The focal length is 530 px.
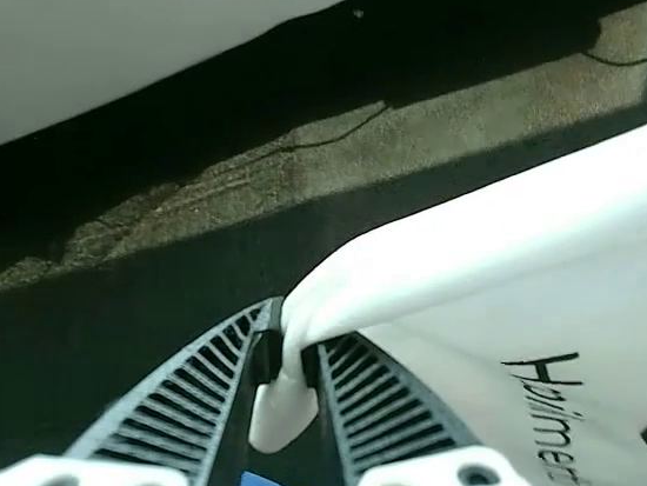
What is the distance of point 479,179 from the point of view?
37.0 centimetres

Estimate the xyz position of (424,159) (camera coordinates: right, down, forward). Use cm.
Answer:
(7.4, -6.1, 39.1)

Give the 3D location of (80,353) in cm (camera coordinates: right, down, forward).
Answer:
(-20.7, 9.4, 46.2)

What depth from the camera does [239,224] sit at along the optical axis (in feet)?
1.440

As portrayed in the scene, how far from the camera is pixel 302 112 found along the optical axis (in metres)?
0.448

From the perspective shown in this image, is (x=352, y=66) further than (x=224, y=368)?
Yes

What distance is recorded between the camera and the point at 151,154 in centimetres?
50.2

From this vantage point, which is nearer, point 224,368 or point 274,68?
point 224,368

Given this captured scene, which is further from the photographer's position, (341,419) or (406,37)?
(406,37)

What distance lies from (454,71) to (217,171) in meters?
0.213

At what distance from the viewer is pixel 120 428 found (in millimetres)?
86

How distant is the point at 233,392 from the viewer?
0.098 meters

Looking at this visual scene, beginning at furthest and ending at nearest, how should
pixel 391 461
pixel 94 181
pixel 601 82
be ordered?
1. pixel 94 181
2. pixel 601 82
3. pixel 391 461

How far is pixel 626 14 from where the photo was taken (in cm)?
36.2

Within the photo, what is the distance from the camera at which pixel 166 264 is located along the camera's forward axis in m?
0.455

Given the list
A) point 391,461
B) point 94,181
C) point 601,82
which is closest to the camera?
point 391,461

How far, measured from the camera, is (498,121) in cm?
37.5

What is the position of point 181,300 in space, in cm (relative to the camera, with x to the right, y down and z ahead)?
(-11.5, 4.7, 43.8)

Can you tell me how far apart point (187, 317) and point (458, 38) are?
1.002 feet

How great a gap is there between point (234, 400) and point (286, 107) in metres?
0.388

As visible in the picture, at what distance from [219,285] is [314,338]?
0.319 metres

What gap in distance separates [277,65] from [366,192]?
0.525 feet

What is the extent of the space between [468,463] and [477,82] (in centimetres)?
36.0
